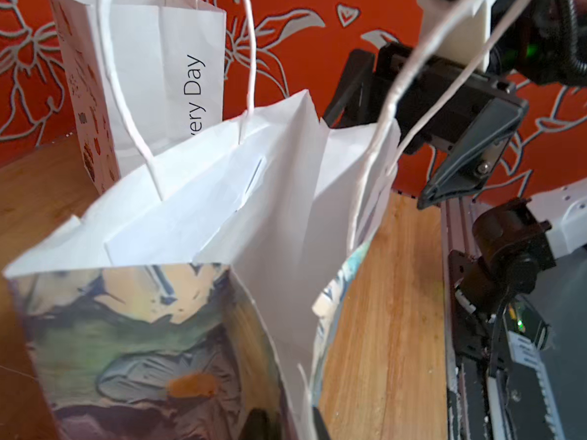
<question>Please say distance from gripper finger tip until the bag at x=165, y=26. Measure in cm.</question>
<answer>37.6</answer>
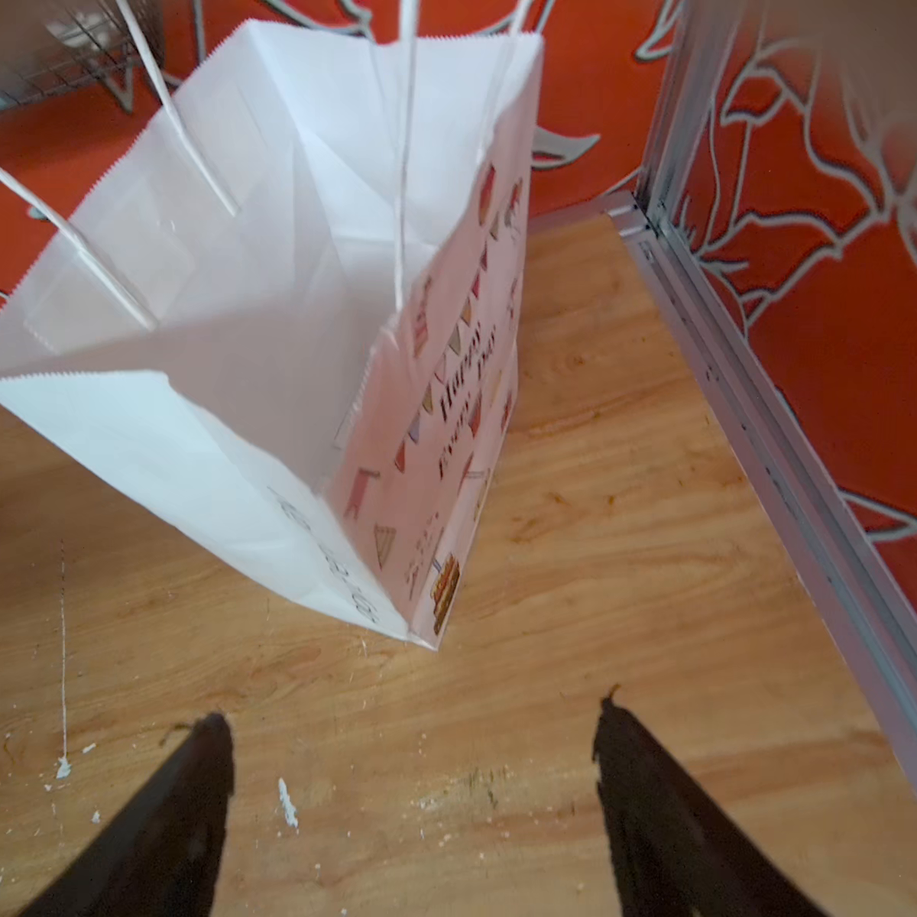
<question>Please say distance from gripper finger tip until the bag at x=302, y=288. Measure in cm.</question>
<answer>29.6</answer>
